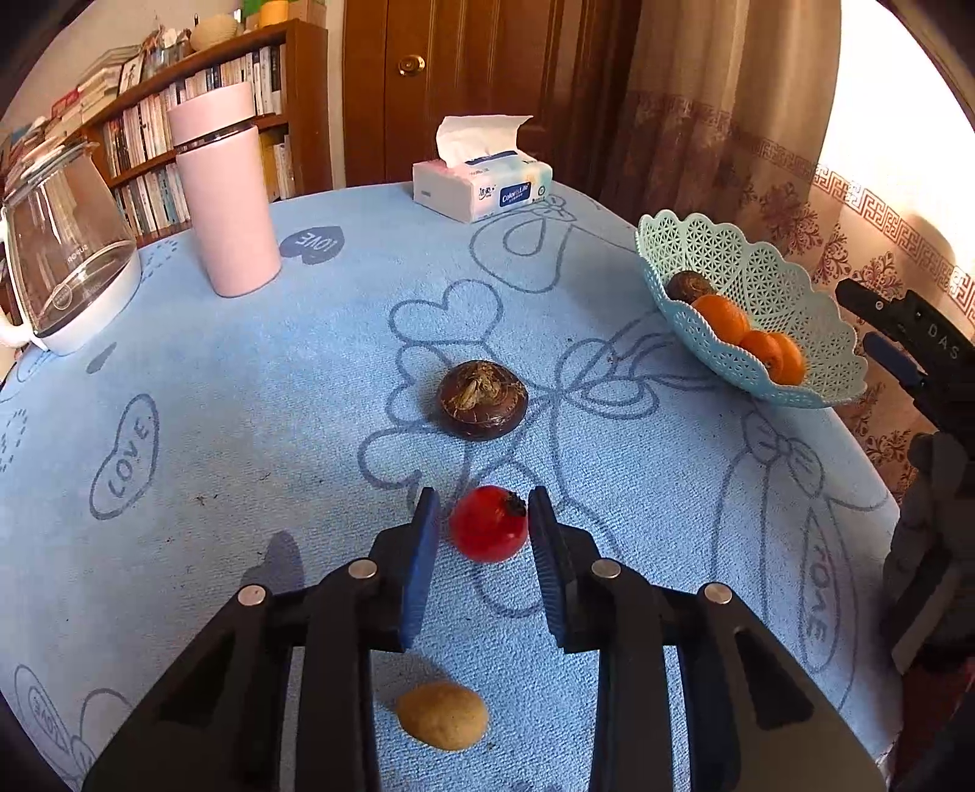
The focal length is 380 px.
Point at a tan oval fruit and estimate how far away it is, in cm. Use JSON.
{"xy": [445, 716], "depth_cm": 8.2}
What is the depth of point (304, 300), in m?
0.234
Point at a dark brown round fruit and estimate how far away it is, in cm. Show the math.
Position in the image: (482, 399)
Edges: (437, 399), (527, 399)
Size in the image = 527 − 437 = 90 px
Real size ≈ 4.1 cm
Distance = focal length × real size / size in the image = 380 × 4.1 / 90 = 17.3 cm
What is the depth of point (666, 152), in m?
0.621
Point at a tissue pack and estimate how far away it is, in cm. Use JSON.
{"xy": [479, 177], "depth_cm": 30.2}
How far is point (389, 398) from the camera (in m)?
0.186
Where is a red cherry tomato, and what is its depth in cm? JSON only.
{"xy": [489, 521], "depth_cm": 11.9}
